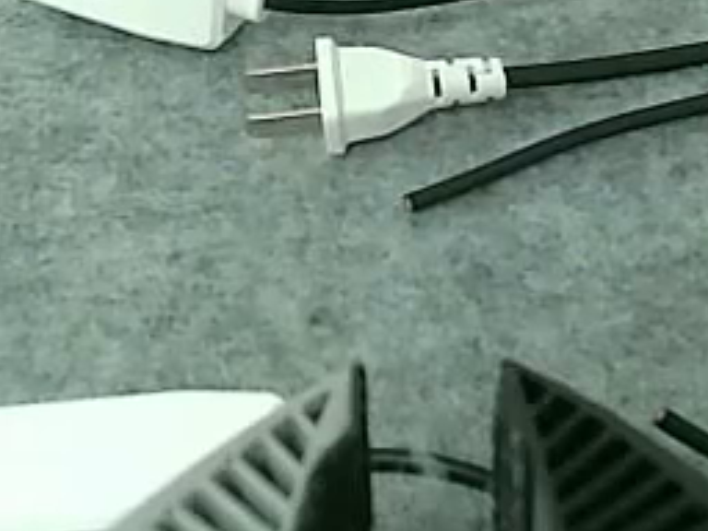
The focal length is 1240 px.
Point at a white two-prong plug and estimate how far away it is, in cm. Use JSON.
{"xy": [371, 92], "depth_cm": 25.3}
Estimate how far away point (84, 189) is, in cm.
25.0
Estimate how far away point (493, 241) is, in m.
0.245
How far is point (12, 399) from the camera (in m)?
0.220
